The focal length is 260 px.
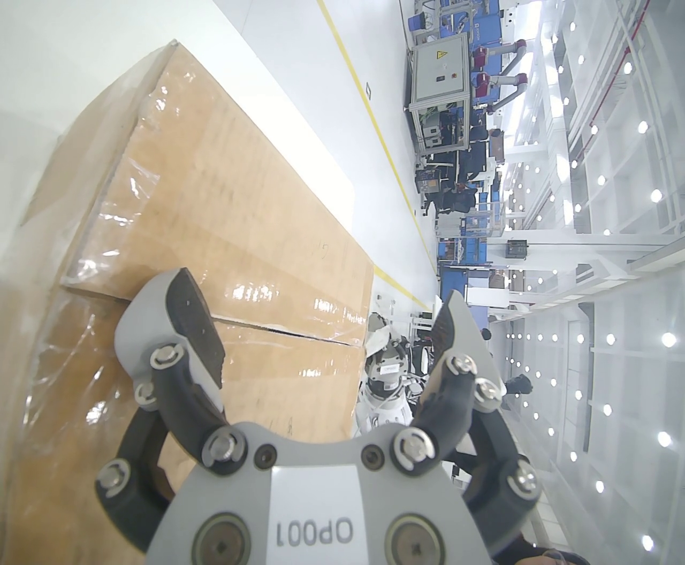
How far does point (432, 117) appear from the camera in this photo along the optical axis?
13.425 ft

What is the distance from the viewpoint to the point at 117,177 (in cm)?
8.6

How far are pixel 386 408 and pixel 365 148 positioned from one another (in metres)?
2.59

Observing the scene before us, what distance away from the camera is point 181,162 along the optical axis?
112mm

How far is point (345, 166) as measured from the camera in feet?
7.03

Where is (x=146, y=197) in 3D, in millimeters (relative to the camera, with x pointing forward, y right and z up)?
(93, -67, 30)

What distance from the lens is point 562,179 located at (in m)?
6.04

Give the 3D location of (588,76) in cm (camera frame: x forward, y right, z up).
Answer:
(460.1, 542.6, 417.7)

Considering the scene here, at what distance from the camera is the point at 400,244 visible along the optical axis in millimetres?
3998

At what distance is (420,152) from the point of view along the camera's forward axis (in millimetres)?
4647

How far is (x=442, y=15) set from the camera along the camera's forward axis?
4337mm

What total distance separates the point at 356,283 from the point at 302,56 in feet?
6.00

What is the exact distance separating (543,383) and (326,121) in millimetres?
8901

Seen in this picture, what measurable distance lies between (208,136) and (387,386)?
1.488 ft

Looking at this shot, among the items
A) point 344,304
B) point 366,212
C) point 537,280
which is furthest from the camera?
point 537,280

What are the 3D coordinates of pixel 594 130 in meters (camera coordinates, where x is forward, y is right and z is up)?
(5.017, 5.869, 3.233)

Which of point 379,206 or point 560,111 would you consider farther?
point 560,111

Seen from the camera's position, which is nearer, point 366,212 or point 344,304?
point 344,304

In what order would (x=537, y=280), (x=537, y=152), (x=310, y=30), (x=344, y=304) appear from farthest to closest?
(x=537, y=280), (x=537, y=152), (x=310, y=30), (x=344, y=304)

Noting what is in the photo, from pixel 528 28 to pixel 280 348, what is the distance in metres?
8.18

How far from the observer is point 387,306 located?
3.43 metres

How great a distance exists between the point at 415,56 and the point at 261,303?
17.553 ft

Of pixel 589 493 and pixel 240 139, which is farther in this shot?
pixel 589 493
